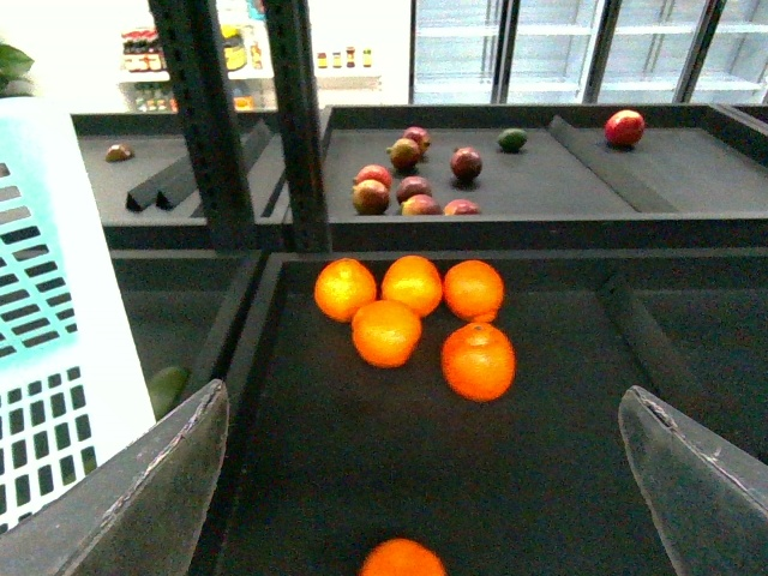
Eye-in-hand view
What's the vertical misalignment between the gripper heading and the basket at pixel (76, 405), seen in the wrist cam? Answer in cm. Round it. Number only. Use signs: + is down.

+19

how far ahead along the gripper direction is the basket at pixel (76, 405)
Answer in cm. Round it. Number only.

20

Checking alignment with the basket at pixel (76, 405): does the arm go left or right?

left

